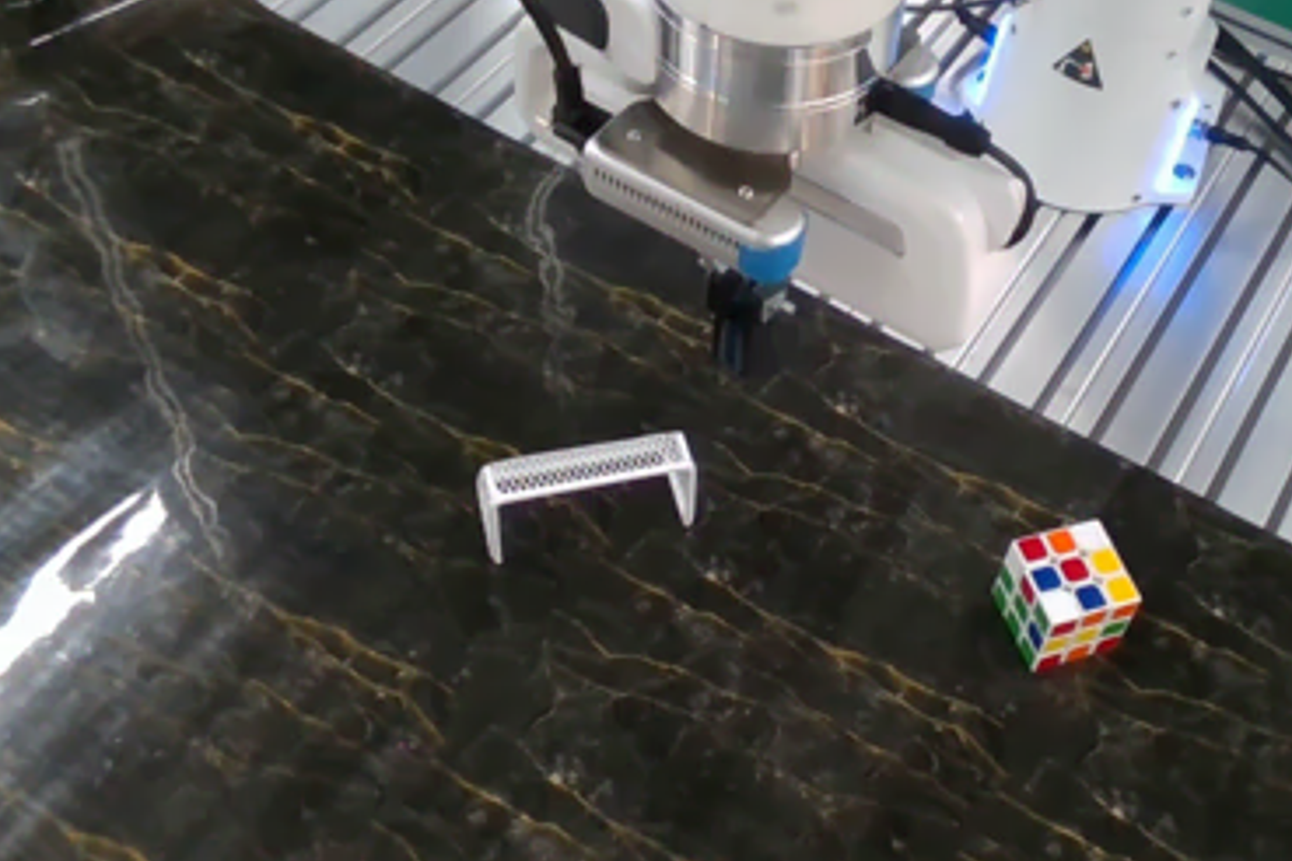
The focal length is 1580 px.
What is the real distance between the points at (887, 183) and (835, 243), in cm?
4.1
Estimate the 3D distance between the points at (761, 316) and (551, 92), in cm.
12.1
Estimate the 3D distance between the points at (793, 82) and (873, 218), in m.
0.066
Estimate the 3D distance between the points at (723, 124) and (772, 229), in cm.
7.0
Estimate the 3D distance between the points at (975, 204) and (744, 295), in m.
0.132
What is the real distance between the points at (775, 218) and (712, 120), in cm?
6.6
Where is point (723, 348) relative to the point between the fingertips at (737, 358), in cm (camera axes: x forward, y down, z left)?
-1.6, -0.4, 0.5
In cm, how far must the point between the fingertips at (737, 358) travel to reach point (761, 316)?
4.9
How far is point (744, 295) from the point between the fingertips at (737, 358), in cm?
5.6
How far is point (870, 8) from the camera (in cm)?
49.2
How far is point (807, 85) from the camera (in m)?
0.503
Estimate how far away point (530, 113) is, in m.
0.610
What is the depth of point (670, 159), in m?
0.585
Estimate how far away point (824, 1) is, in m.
0.480
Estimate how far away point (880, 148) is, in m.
0.542
